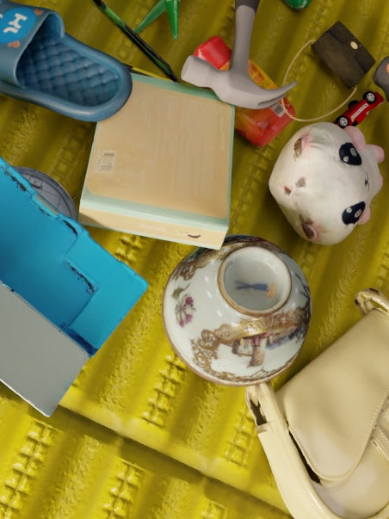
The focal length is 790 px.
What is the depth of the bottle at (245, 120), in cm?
90.4
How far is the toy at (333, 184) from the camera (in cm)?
89.6
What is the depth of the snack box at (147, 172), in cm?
80.4
